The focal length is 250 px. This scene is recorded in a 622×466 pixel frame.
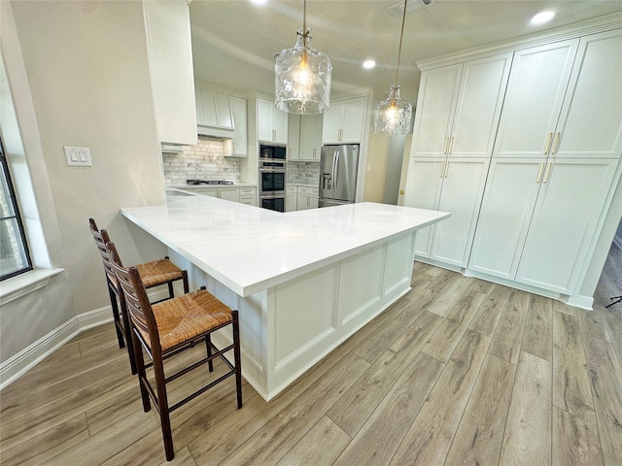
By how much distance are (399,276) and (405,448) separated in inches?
56.0

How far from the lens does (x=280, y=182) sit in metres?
4.99

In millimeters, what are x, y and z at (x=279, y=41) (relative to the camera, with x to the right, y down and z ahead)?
(-331, -2013, 2605)

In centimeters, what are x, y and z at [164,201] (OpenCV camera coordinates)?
(-121, -26, 206)

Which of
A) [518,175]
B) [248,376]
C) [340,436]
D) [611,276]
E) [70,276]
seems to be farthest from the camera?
[611,276]

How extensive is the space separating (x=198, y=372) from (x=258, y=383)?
397 millimetres

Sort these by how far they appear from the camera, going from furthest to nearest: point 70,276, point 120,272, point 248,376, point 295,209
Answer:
point 295,209
point 70,276
point 248,376
point 120,272

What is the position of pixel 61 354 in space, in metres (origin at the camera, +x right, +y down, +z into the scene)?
(-1.58, 0.77, 1.57)

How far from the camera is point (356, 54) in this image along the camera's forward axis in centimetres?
287

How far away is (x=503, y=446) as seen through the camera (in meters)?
1.15

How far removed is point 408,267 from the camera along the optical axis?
8.16 ft

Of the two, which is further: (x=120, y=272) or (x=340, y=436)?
(x=340, y=436)

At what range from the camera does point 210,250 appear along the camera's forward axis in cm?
104

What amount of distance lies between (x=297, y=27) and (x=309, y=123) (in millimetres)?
2790

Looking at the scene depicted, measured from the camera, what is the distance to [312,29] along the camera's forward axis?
93.4 inches

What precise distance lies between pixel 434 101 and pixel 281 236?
283 cm

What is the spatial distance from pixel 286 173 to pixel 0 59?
3.95 meters

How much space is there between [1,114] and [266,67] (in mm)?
2696

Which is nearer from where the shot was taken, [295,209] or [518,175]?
[518,175]

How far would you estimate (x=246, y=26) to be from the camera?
2.36 metres

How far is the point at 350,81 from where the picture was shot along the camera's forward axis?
3.74 metres

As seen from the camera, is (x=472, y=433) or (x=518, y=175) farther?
(x=518, y=175)

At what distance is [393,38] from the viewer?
248 cm
